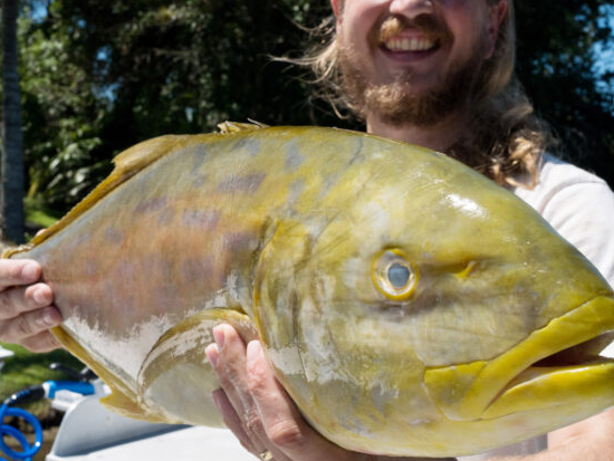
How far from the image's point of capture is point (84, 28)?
16.9 meters

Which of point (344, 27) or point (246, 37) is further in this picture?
point (246, 37)

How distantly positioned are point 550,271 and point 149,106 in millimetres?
16874

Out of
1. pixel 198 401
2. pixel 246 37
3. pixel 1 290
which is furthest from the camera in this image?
pixel 246 37

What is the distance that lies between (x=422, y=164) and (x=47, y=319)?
106 centimetres

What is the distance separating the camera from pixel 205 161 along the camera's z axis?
1398 mm

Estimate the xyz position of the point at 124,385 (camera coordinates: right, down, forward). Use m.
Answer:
(-0.40, 0.34, 1.63)

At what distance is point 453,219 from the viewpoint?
1042 millimetres

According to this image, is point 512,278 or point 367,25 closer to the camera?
point 512,278

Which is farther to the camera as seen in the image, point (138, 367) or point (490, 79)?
point (490, 79)

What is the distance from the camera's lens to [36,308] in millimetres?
1778

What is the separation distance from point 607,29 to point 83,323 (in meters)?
15.7

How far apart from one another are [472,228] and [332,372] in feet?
0.94

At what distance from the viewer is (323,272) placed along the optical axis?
1083 millimetres

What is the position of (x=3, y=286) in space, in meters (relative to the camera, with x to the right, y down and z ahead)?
(-0.75, 0.14, 1.82)

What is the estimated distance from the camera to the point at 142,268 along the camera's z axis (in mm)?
1439

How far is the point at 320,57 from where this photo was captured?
284 centimetres

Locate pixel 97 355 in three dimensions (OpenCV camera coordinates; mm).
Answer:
(-470, 280, 1668)

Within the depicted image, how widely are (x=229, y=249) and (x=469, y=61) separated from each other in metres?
1.11

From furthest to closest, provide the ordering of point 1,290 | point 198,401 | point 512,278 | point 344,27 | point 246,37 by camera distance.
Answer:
1. point 246,37
2. point 344,27
3. point 1,290
4. point 198,401
5. point 512,278

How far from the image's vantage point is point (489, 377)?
0.95 metres

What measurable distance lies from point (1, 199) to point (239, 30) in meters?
5.31

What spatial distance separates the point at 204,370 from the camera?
1.33 metres
